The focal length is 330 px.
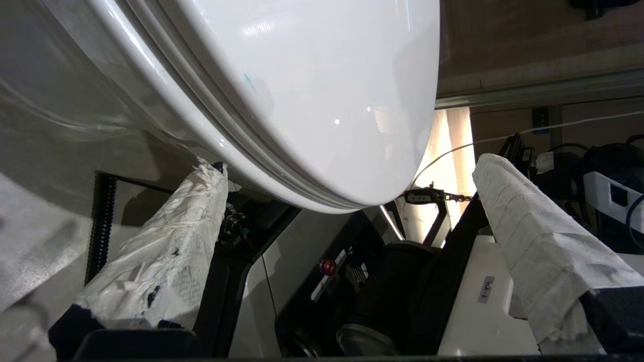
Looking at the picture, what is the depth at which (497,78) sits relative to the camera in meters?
1.184

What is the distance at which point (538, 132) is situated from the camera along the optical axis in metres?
1.177

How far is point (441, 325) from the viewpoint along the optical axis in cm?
34.0

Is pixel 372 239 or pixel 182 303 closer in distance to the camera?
pixel 182 303

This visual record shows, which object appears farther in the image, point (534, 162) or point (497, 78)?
point (497, 78)

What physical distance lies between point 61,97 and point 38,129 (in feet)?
0.179

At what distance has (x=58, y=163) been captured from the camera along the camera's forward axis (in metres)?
0.463

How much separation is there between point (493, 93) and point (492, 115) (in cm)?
8.7

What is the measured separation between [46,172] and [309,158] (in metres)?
0.450

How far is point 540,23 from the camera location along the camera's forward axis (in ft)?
4.687

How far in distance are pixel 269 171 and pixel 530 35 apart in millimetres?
1730

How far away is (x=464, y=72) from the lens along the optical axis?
4.072 ft

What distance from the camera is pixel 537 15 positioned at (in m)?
1.432

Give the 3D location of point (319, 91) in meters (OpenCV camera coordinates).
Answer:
(0.001, -0.058, 0.205)

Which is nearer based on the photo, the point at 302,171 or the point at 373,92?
the point at 302,171

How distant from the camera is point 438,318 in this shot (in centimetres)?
34.8

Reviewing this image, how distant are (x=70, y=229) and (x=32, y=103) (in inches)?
7.04

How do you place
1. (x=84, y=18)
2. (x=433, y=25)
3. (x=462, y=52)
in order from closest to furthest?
(x=84, y=18) < (x=433, y=25) < (x=462, y=52)

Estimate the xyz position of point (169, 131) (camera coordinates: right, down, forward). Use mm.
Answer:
(-85, -30, 186)

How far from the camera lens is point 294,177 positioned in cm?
20.4

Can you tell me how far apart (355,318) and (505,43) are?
1.620 metres

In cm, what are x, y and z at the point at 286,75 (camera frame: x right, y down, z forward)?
(-1.8, -6.1, 18.1)

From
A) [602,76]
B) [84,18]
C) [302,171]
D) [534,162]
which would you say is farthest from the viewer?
[602,76]
